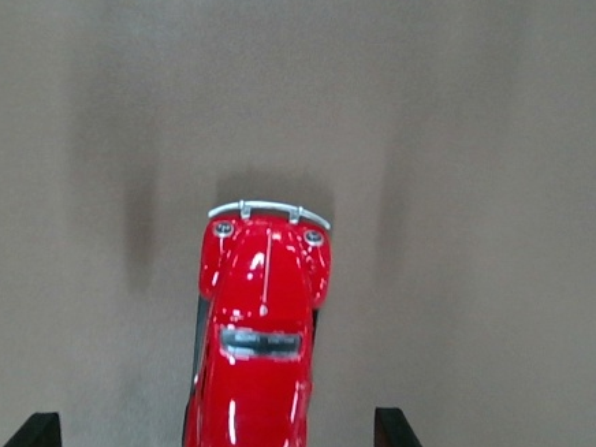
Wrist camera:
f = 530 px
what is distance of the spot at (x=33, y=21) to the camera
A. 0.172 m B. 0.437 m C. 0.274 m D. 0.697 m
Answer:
A.
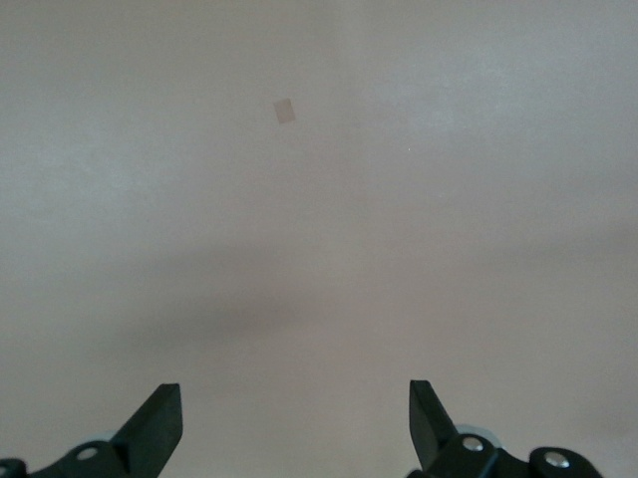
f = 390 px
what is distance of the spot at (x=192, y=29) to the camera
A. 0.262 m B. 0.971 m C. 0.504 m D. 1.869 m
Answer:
C.
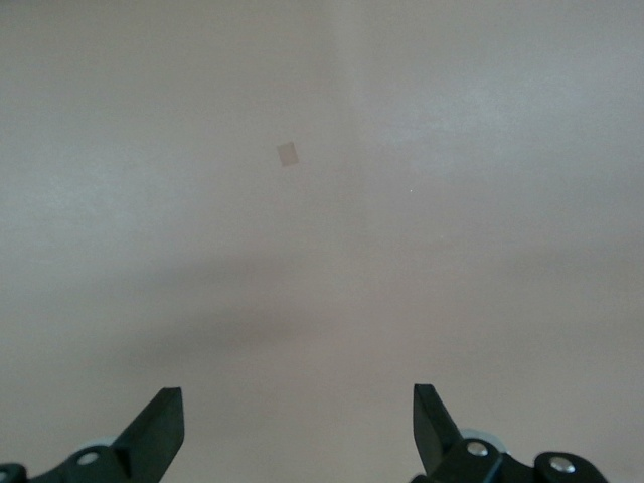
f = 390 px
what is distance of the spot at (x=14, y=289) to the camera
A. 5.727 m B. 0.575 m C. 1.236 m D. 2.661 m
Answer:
B.
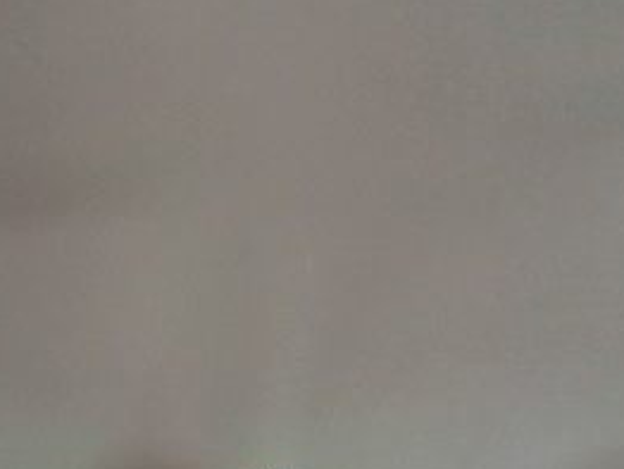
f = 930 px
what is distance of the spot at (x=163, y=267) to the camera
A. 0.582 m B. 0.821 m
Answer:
A.
